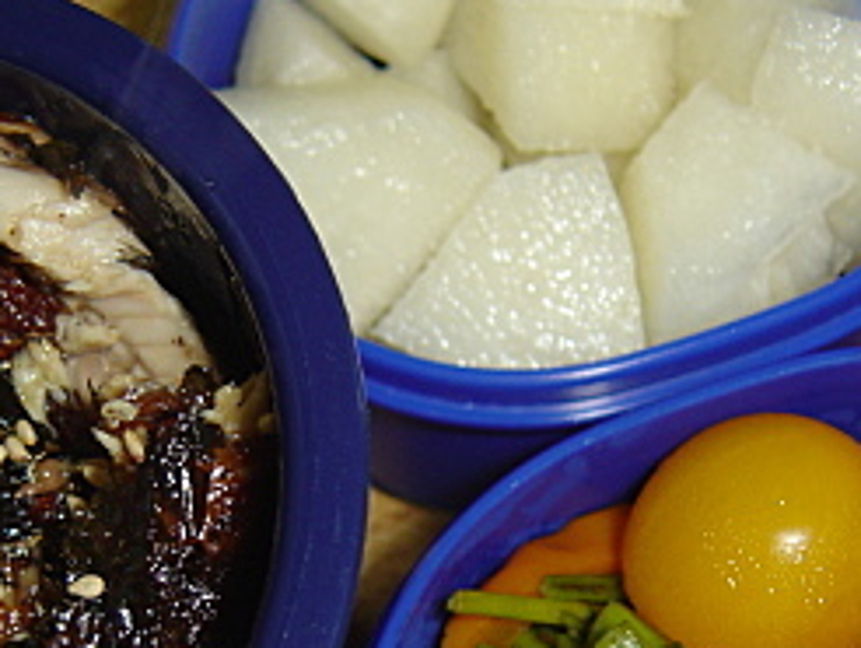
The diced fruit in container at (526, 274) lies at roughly 11 inches from the camera.
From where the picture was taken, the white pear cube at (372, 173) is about 11 inches away.
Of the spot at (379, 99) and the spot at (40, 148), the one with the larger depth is the spot at (379, 99).
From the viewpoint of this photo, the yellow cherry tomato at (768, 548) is 10 inches away.
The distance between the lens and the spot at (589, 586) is 11 inches.
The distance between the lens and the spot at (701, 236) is 11 inches.
